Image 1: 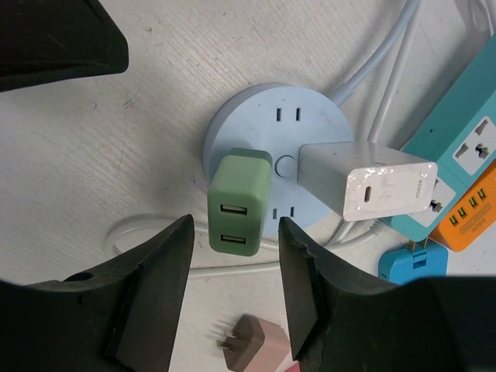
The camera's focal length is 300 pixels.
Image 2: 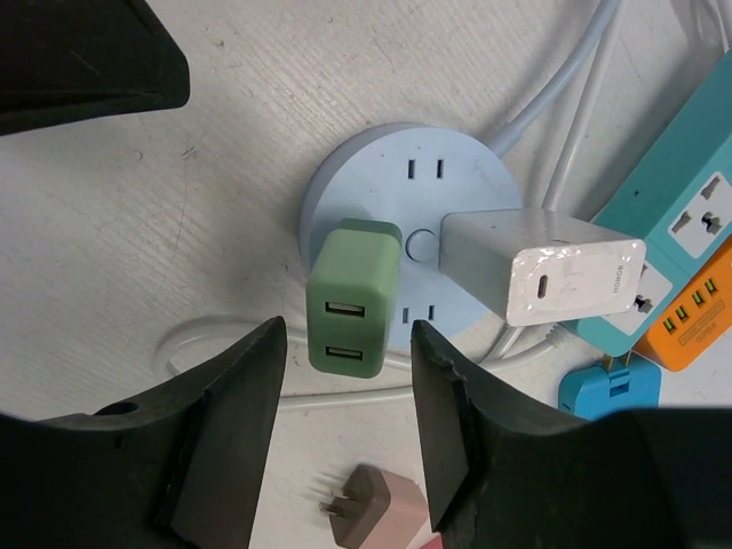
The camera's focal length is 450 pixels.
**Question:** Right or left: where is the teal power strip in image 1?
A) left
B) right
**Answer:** B) right

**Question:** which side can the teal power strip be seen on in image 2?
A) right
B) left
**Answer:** A) right

